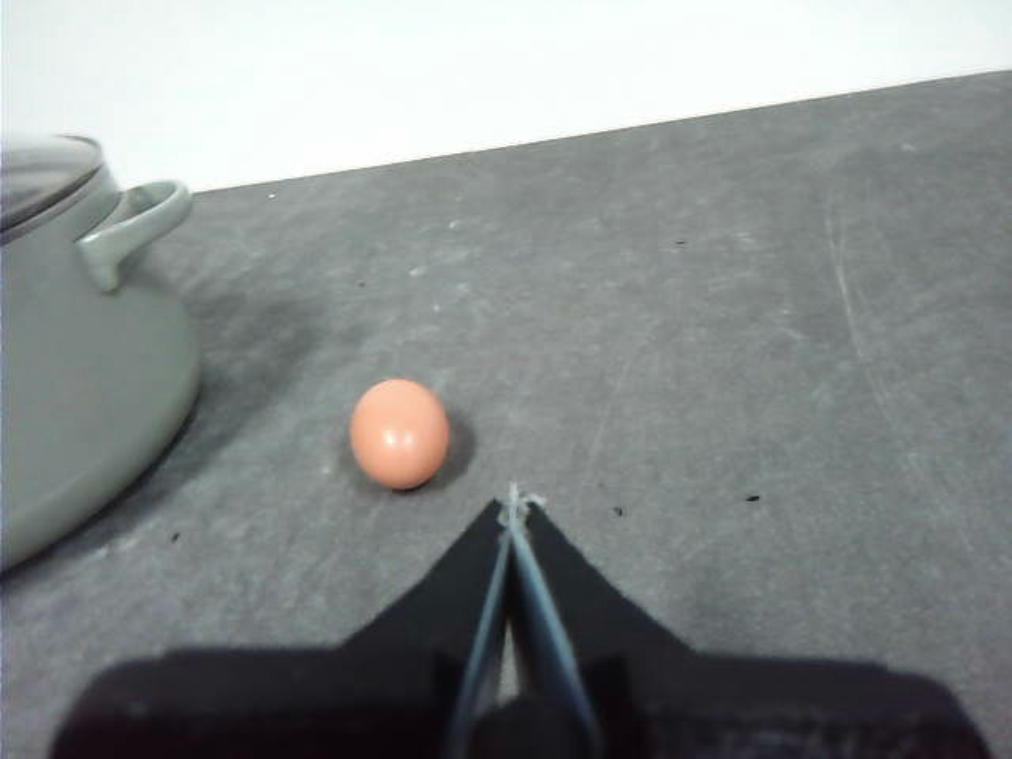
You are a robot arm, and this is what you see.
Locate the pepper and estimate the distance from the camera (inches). I'd need a view that shows the pepper, and this one doesn't.
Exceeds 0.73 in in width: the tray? No tray in view, so I can't say.
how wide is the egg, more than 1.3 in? yes
